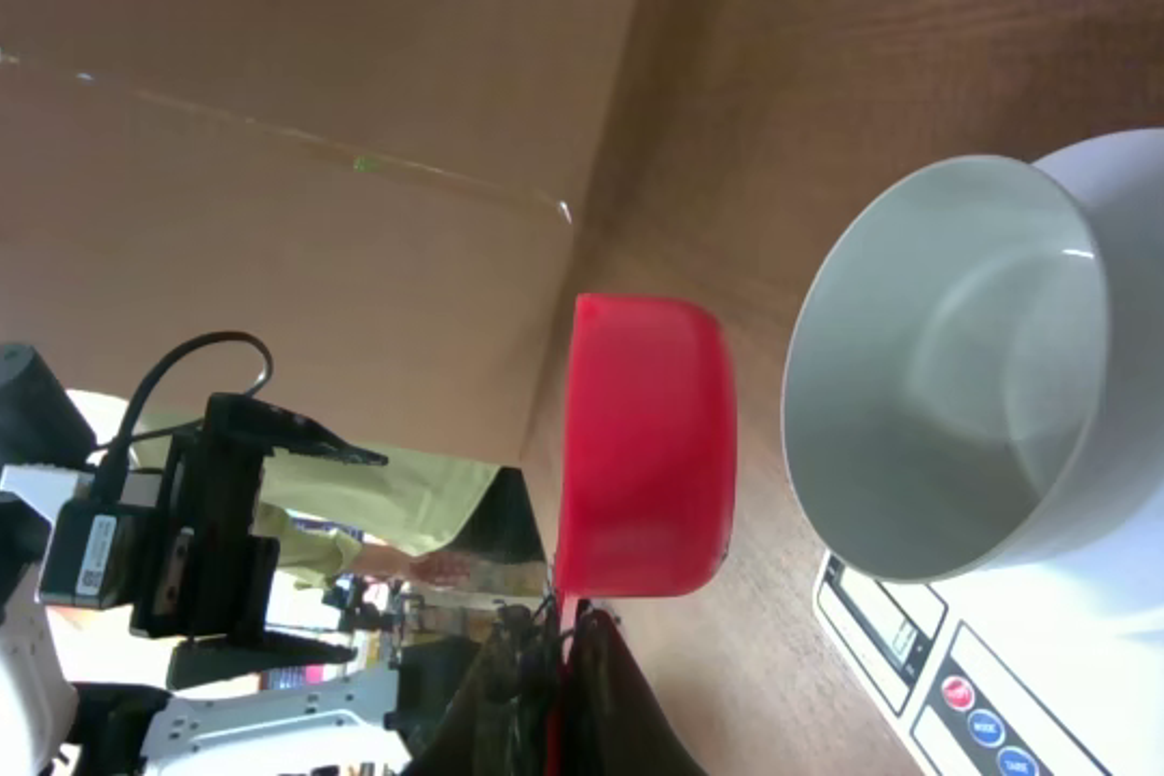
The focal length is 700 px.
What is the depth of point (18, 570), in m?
0.380
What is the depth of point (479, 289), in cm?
100.0
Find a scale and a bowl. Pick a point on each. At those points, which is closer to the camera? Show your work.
Scale: pixel (1070, 664), depth ≈ 20.1 cm
Bowl: pixel (992, 367), depth ≈ 22.1 cm
Compare the depths: 20.1 < 22.1
Closer to the camera: scale
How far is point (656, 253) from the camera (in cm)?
66.4
